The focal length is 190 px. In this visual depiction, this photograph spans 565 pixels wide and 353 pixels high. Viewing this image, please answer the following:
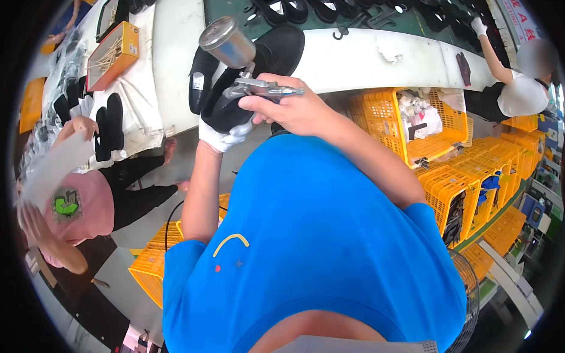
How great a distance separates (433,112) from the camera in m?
0.815

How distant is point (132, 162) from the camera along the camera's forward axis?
1.085m

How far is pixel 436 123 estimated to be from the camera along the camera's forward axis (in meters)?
0.823

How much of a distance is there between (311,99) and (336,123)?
0.047m

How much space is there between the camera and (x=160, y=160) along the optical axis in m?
1.206

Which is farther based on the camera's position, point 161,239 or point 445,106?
point 161,239

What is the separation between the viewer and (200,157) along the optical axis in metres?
0.369

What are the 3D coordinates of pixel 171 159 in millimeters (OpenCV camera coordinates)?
(-873, -128, 1250)

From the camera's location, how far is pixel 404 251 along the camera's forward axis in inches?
6.94

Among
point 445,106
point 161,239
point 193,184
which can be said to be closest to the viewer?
point 193,184

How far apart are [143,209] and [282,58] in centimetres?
122.3

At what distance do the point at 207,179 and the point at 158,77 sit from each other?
45.0 centimetres

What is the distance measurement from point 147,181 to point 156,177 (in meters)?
0.085

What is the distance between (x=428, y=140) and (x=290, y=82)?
1149 mm

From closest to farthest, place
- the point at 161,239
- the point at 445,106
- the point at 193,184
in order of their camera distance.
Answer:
the point at 193,184 < the point at 445,106 < the point at 161,239

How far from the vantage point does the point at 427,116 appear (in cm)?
84.1

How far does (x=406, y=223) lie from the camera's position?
0.207 m

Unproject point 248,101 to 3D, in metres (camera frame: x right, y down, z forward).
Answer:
(-0.045, -0.096, 0.221)

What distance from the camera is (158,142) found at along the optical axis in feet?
1.871

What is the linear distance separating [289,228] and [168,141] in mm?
1401

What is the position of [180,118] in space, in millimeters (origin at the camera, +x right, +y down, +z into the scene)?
(-361, -201, 553)
